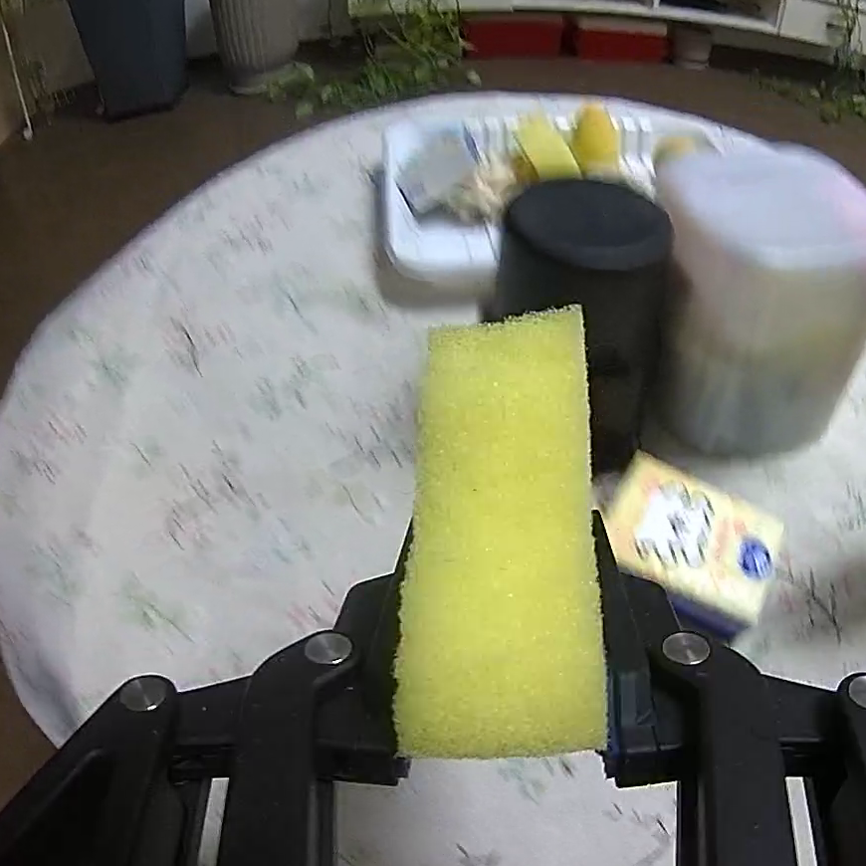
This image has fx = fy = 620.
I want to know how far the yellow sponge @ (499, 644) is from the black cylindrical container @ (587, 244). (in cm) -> 16.8 cm.
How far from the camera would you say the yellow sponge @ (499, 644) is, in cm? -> 7.1 cm.
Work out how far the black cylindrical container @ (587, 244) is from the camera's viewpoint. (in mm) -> 215 mm.
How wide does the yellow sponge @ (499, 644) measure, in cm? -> 2.4 cm.
